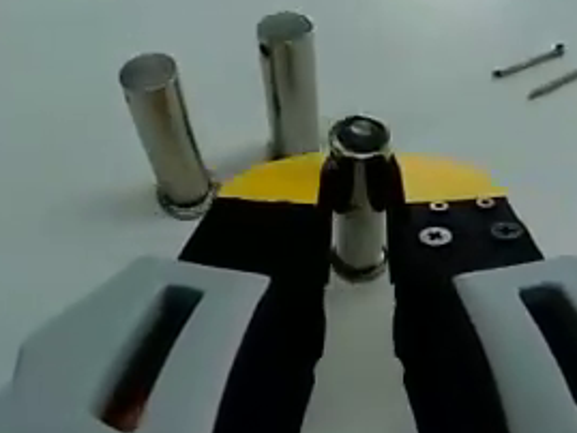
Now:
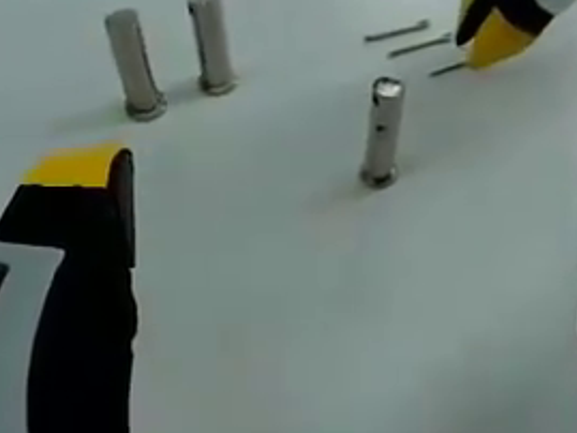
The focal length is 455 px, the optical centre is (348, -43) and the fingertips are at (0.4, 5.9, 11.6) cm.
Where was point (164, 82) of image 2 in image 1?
[215, 155]
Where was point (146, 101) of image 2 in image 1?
[190, 191]
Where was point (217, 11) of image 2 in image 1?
[302, 54]
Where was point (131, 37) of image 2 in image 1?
[167, 97]
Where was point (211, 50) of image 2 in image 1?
[290, 108]
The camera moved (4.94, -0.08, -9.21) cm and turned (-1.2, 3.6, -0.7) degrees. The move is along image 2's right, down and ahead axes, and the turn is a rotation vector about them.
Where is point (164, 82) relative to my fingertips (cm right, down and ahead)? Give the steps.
Same point in image 1: (215, 155)
Lens distortion: significant, but it mostly cancels in the depth
Corrected for the turn = (215, 155) rotated by (1.2, -3.6, 0.7) degrees = (182, 146)
Shift in y = 146 - 82 = 64 px
Pixels from centre = 146 - (-43) = 189 px
Depth = (focal length × move down - pixels from centre × move ahead) / shift = (455 × (-0.08) - 189 × (-9.21)) / 64 = (-36.4 - (-1740.69)) / 64 = 1704.29 / 64 = 26.6 cm
Right of the camera ≈ -11.8 cm
Down from the camera ≈ 8.0 cm
Offset = (right, down, depth) - fingertips = (-11.8, 8.0, 26.6) - (0.4, 5.9, 11.6) = (-12.2, 2.1, 15.0) cm
Would the fingertips close on that exact spot? no
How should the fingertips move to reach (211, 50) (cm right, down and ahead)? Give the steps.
Same point in image 1: (290, 108)
Lens distortion: too large to triangulate
Estimated depth ≈ 25.2 cm
Right of the camera ≈ -8.0 cm
Down from the camera ≈ 5.4 cm
Offset = (right, down, depth) - fingertips = (-8.0, 5.4, 25.2) - (0.4, 5.9, 11.6) = (-8.4, -0.5, 13.6) cm
Would the fingertips close on that exact spot? no
